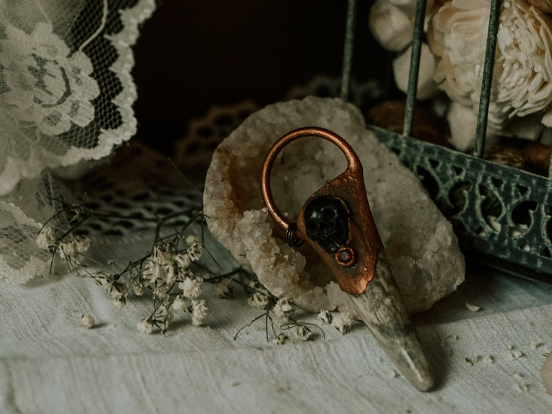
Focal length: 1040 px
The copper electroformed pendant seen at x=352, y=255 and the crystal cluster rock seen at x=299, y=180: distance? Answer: 5.0 centimetres
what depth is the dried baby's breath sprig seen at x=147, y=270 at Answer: 31.1 centimetres
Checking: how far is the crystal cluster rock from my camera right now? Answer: 33.4 centimetres
